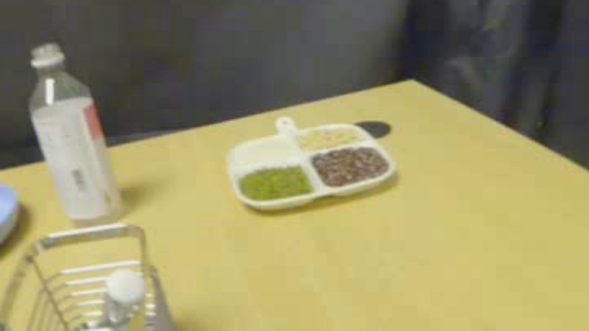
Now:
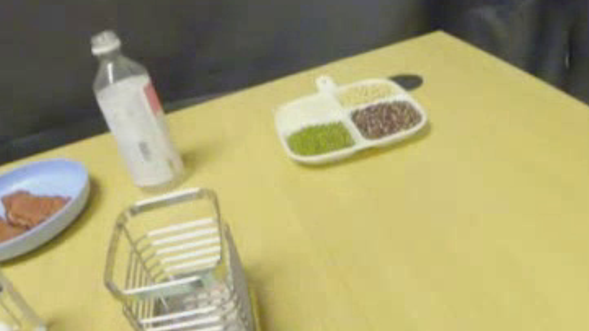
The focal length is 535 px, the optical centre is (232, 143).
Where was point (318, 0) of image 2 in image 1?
[286, 37]
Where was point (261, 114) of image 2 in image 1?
[214, 153]
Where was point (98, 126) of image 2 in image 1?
[36, 150]
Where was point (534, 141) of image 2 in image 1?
[511, 195]
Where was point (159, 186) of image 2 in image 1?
[90, 220]
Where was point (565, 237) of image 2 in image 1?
[547, 302]
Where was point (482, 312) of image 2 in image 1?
out of view
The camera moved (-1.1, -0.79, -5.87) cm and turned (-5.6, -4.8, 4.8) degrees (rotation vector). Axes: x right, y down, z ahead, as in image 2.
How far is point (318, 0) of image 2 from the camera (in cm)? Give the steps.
Match in image 1: (286, 37)
Lens distortion: too large to triangulate
Depth by eye: about 82.8 cm
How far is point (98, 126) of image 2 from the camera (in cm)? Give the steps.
Match in image 1: (36, 150)
Lens distortion: too large to triangulate
Depth by eye: about 90.3 cm
